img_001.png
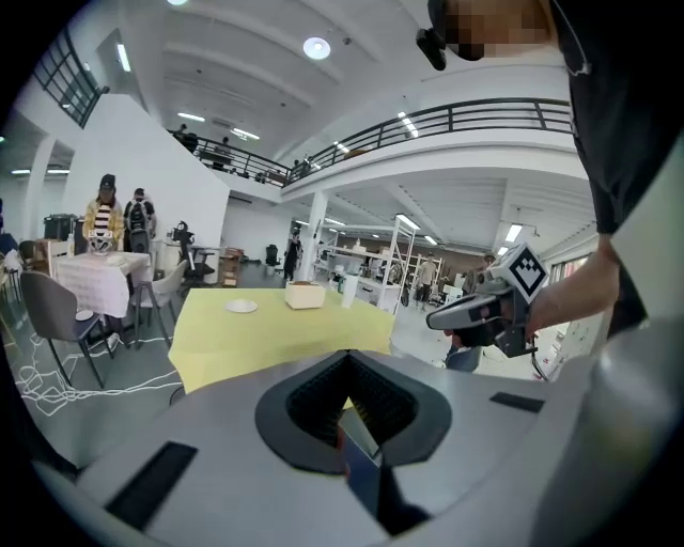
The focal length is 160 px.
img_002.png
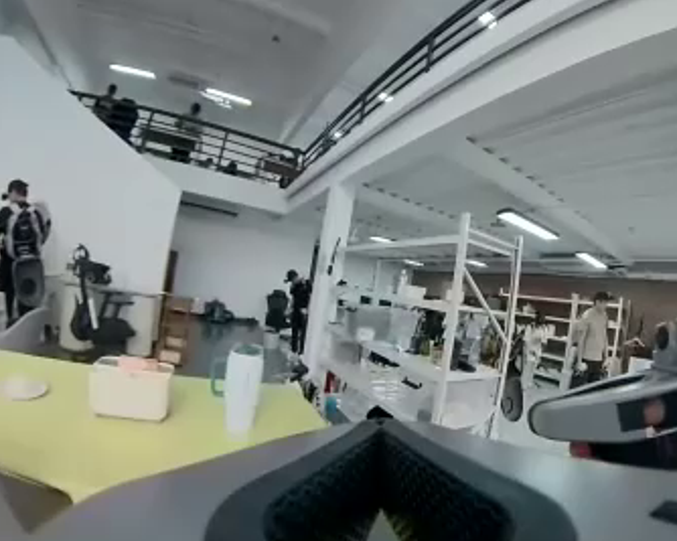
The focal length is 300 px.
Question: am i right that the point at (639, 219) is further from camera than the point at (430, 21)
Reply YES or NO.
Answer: NO

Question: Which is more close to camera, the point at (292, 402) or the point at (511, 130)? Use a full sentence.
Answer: For the point at (292, 402) versus the point at (511, 130), closer to the camera is the point at (292, 402).

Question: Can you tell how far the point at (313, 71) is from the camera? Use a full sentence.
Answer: The range from the camera to the point at (313, 71) is 641 centimeters.

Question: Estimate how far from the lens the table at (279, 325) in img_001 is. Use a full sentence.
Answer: The camera is separated from the table at (279, 325) in img_001 by 66 centimeters.

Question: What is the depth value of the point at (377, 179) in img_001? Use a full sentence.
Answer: Measured from the camera, the point at (377, 179) in img_001 is 244 centimeters away.

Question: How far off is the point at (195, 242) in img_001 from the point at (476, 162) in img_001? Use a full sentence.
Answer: The Euclidean distance from the point at (476, 162) in img_001 to the point at (195, 242) in img_001 measures 487 centimeters.

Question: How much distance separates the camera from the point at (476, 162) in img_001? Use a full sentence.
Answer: The estimated depth of the point at (476, 162) in img_001 from the camera is 131 centimeters.

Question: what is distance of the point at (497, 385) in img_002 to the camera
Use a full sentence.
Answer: The depth of the point at (497, 385) in img_002 is 191 centimeters.

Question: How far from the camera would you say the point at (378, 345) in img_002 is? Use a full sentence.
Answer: The depth of the point at (378, 345) in img_002 is 238 centimeters.

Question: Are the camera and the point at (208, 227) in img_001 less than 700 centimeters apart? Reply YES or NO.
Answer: YES

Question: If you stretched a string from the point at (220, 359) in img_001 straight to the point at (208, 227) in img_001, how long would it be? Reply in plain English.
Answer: Straight-line distance, the point at (220, 359) in img_001 to the point at (208, 227) in img_001: 369 centimeters.

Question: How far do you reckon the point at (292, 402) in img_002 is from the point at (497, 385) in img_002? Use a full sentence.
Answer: The direct distance between the point at (292, 402) in img_002 and the point at (497, 385) in img_002 works out to 157 centimeters.

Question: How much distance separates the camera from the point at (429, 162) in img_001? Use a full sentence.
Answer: The camera is separated from the point at (429, 162) in img_001 by 173 centimeters.

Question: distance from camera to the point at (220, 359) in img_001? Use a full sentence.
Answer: The point at (220, 359) in img_001 is at a depth of 40 centimeters.

